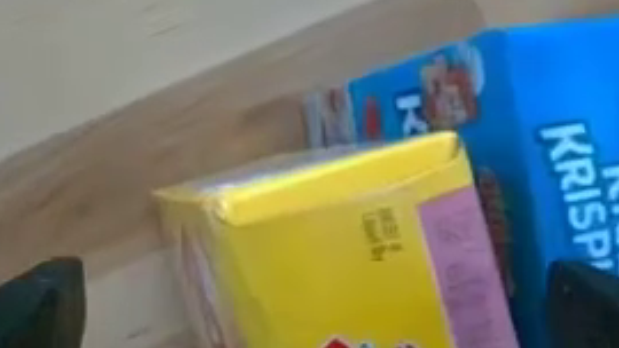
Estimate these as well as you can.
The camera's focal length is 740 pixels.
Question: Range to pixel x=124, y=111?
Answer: 21.9 centimeters

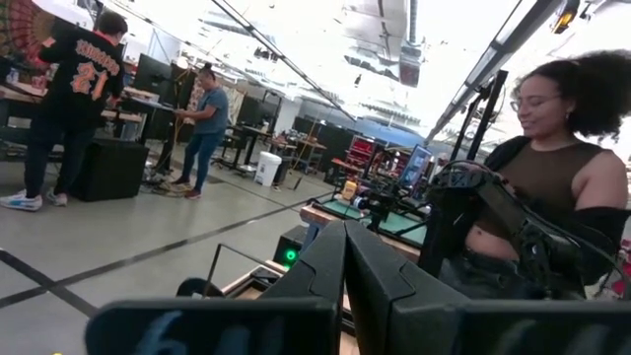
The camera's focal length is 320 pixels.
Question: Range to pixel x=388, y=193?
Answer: 188.0 centimeters

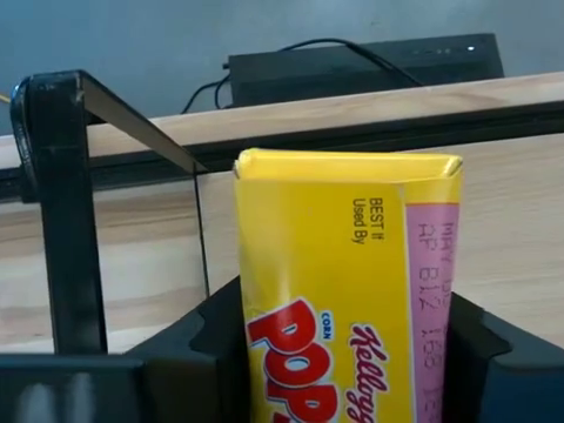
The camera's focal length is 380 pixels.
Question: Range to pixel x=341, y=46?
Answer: 63.2 centimeters

